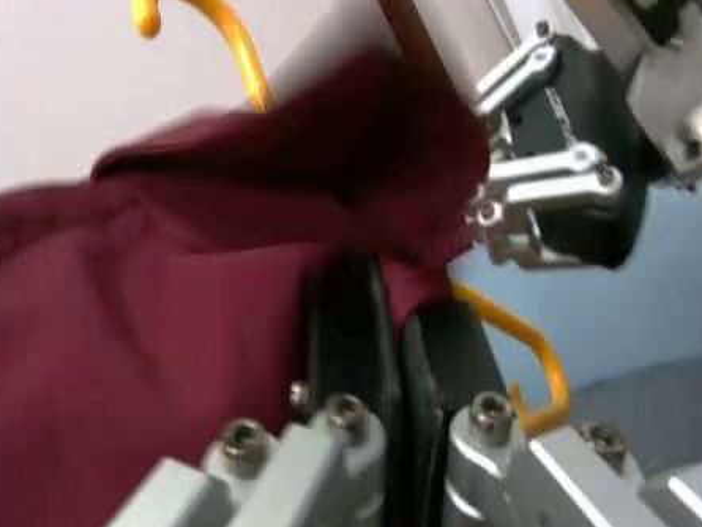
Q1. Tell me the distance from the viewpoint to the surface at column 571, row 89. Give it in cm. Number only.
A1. 21.4

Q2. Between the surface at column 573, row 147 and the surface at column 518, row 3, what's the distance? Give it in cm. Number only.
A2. 105.6

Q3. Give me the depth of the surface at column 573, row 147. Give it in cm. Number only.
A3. 20.4

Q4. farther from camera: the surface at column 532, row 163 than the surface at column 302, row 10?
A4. No.

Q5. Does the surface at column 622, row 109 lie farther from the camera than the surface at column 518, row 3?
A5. No.

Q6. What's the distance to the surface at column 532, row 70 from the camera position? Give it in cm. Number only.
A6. 22.9

